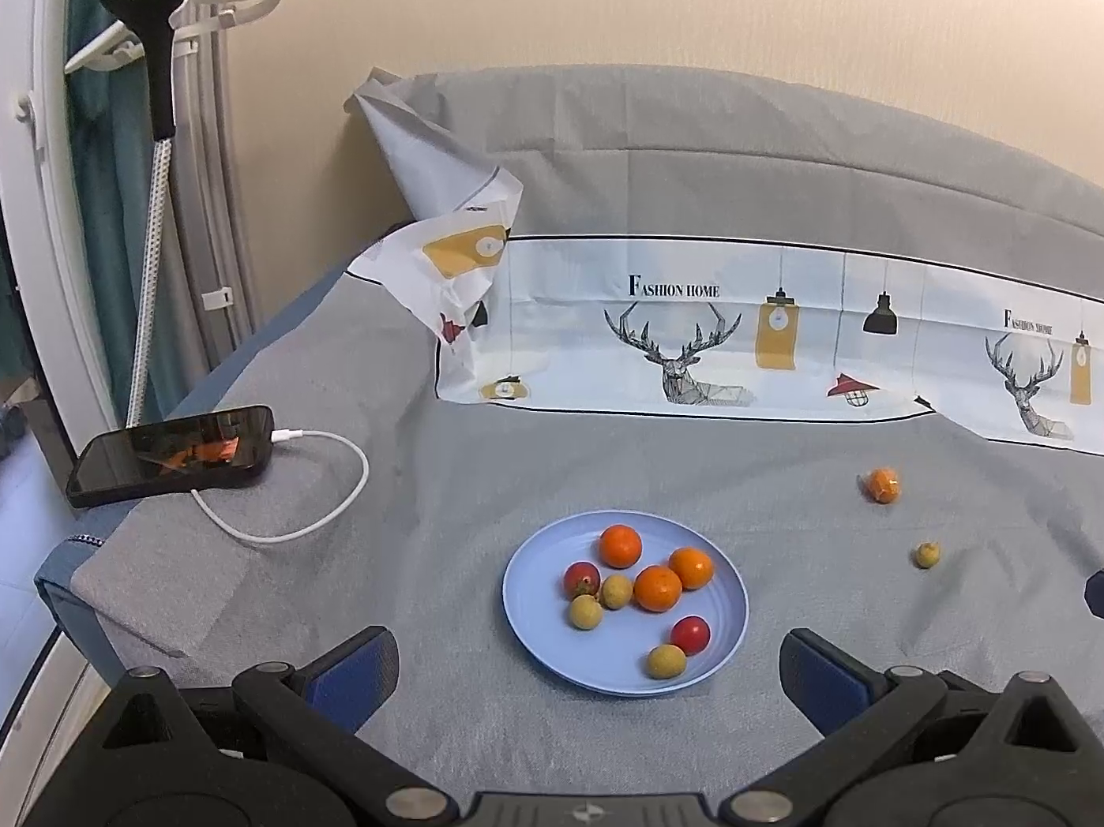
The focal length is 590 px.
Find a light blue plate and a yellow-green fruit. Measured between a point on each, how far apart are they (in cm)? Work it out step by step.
Light blue plate: pixel (531, 643), depth: about 43.6 cm
Yellow-green fruit: pixel (926, 554), depth: about 52.5 cm
Gap in the image plane: about 38.7 cm
Depth gap = 52.5 - 43.6 = 8.9 cm
Distance = sqrt(gap in the image plane^2 + depth gap^2) = sqrt(38.7^2 + 8.9^2) = 39.7 cm
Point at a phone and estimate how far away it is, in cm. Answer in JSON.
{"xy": [176, 458], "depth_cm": 32.1}
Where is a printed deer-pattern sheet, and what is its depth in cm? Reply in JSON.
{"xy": [768, 343], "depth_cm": 81.2}
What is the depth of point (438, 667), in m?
0.419
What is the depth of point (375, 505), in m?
0.461
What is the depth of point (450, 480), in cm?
59.3
